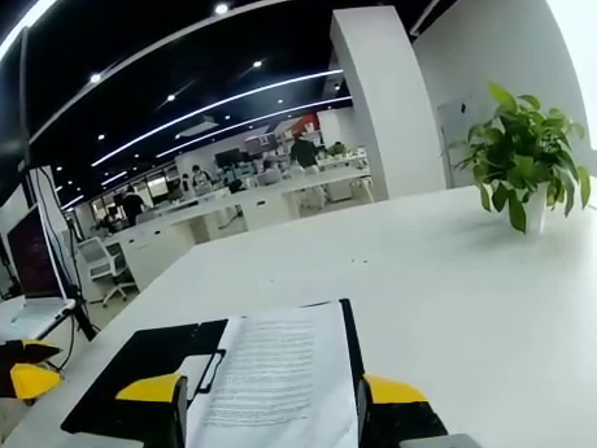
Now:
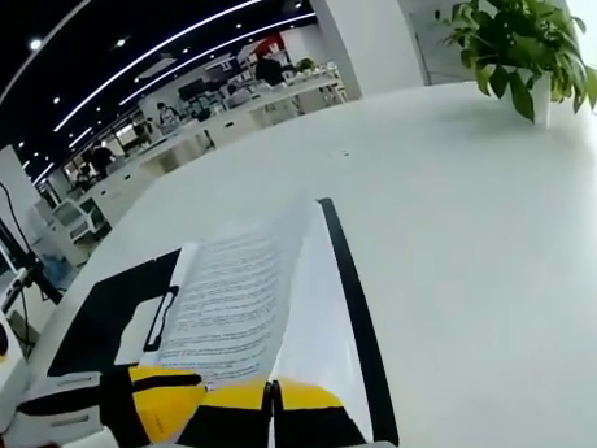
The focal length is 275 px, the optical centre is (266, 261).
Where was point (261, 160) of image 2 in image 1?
[294, 253]
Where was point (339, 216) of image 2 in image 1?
[354, 315]
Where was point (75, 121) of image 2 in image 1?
[113, 162]
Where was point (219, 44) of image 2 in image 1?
[260, 116]
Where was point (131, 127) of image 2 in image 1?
[164, 181]
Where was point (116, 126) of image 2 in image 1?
[149, 176]
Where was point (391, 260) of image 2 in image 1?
[389, 351]
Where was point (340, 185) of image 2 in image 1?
[359, 288]
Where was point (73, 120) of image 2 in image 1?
[111, 160]
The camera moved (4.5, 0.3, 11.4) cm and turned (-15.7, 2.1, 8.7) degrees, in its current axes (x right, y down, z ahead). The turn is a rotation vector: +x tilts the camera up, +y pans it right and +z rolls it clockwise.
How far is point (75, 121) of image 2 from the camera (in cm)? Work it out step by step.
In image 1: (113, 162)
Lens distortion: too large to triangulate
Depth ≈ 416.6 cm
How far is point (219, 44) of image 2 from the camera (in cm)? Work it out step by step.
In image 1: (260, 116)
Lens distortion: too large to triangulate
Depth ≈ 487.9 cm
